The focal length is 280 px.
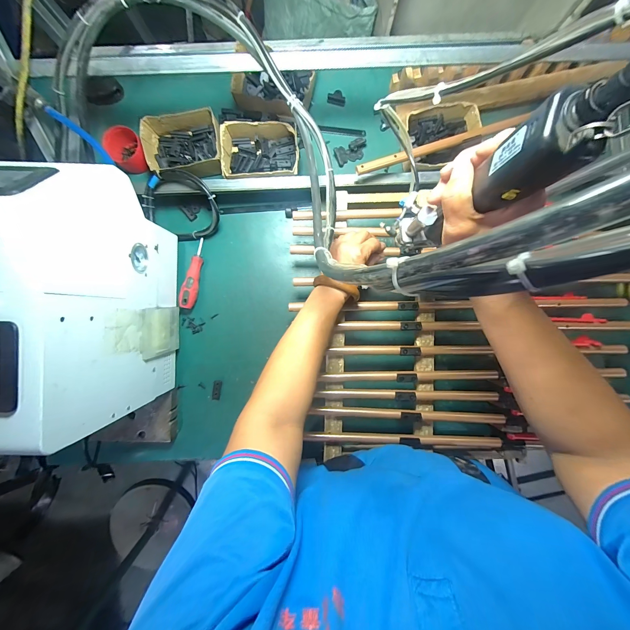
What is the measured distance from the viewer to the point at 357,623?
0.567 ft

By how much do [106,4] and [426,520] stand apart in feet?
2.290

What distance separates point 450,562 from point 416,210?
300 mm

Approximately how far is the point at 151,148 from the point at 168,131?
0.047 m

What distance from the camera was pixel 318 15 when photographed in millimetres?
676

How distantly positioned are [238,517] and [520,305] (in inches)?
12.27

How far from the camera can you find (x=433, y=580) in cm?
19.3

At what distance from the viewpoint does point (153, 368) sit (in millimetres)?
480

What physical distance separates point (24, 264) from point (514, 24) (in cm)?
114.0

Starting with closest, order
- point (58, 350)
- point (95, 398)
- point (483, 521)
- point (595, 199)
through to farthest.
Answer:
point (595, 199) → point (483, 521) → point (58, 350) → point (95, 398)

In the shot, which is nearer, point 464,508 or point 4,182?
point 464,508

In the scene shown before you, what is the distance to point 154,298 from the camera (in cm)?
47.2

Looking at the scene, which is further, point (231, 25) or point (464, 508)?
point (231, 25)

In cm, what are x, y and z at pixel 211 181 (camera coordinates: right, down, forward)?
(-18.7, -24.2, 50.5)

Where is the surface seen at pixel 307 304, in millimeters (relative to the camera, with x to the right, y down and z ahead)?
(-12, -16, 446)

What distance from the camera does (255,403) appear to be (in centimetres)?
32.8

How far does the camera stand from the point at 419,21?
69.9cm

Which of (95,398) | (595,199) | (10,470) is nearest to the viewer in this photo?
(595,199)

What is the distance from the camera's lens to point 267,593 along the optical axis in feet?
0.584

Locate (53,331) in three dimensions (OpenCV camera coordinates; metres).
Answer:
(-0.274, 0.018, 0.293)

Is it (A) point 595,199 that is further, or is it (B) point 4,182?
(B) point 4,182

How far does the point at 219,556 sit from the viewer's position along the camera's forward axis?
0.630 feet

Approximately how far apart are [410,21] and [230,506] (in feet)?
3.445
